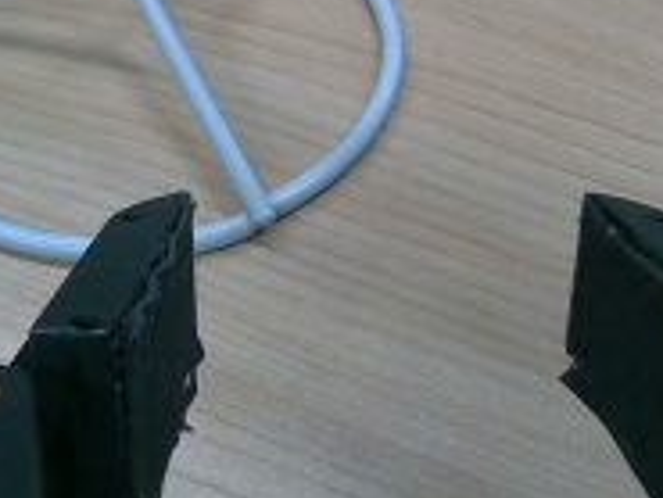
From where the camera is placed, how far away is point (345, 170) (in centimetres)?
18.3

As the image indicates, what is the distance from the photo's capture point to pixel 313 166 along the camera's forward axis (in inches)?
7.27

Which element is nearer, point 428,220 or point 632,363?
point 632,363

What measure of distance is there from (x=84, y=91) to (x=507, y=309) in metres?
0.12

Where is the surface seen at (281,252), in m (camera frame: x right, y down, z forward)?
(-0.011, 0.001, 0.170)

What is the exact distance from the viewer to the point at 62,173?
0.593ft

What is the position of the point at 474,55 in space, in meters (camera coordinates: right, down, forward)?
(0.039, -0.052, 0.208)

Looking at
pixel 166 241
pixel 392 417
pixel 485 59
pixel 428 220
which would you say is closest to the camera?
pixel 166 241

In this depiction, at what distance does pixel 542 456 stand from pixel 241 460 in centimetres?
5.6

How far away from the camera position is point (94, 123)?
0.19 m

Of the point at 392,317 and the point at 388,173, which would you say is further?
the point at 388,173

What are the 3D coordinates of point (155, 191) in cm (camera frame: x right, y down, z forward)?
(-4.1, -1.3, 17.9)

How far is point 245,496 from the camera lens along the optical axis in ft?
0.47

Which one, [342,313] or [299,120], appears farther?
[299,120]

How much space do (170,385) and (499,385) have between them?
8.6 cm

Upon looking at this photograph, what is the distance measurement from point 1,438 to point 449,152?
144 mm

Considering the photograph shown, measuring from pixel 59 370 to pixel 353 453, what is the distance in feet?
0.28

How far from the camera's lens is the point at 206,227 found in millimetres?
168

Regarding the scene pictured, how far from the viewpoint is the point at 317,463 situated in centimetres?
14.5

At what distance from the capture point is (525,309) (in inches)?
6.50

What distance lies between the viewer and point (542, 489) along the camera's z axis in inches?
5.69

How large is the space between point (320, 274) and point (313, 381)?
0.97 inches

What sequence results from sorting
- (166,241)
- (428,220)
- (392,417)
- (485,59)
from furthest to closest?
(485,59), (428,220), (392,417), (166,241)
